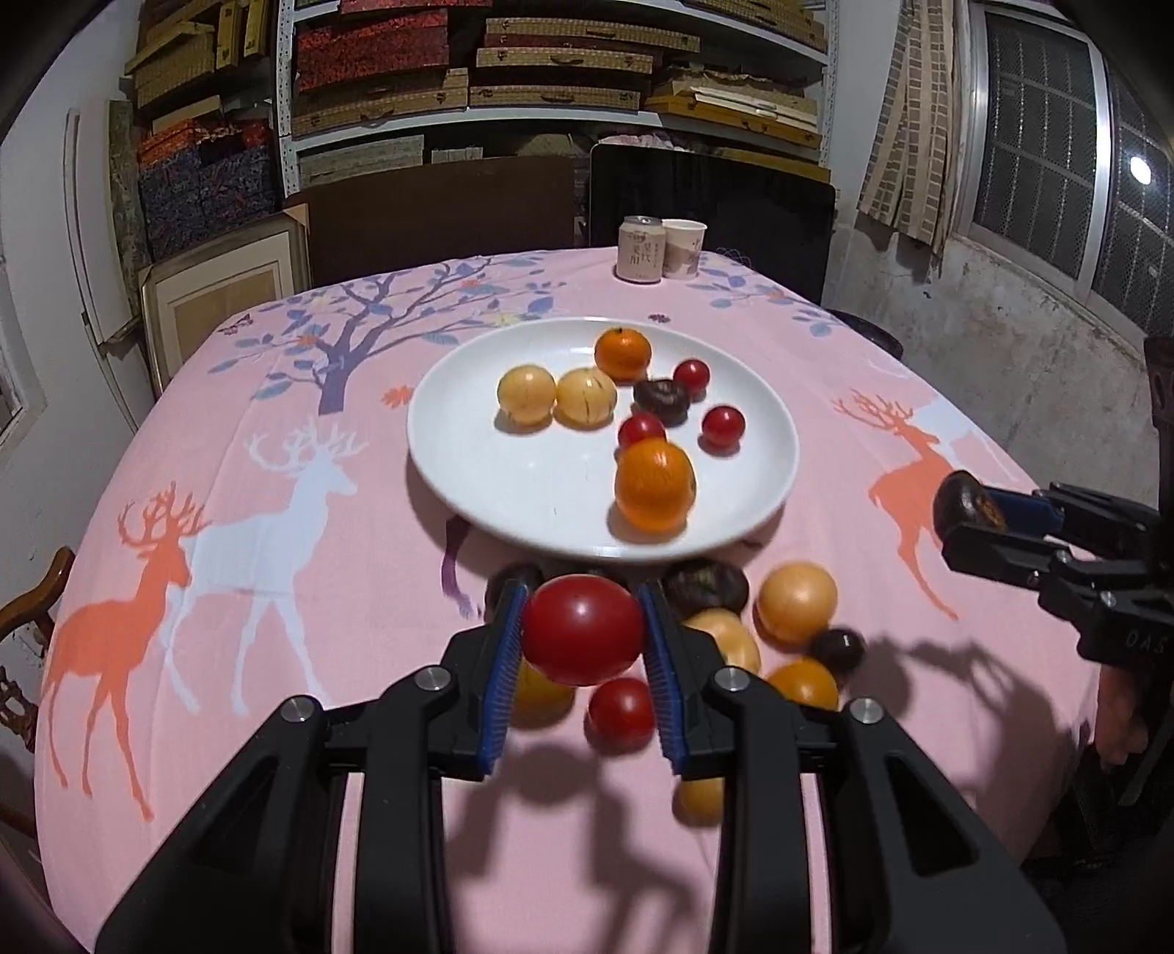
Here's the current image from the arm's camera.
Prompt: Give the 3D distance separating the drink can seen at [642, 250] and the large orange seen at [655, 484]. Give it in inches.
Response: 18.0 in

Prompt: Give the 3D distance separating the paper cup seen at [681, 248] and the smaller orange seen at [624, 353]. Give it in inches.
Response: 13.6 in

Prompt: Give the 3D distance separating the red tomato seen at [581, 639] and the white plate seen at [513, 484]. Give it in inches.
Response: 6.9 in

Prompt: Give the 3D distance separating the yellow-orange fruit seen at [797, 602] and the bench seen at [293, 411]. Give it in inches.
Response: 15.4 in

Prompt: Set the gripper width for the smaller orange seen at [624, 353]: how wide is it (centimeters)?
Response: 4.5 cm

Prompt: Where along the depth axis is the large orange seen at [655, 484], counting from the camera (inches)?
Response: 8.5 in

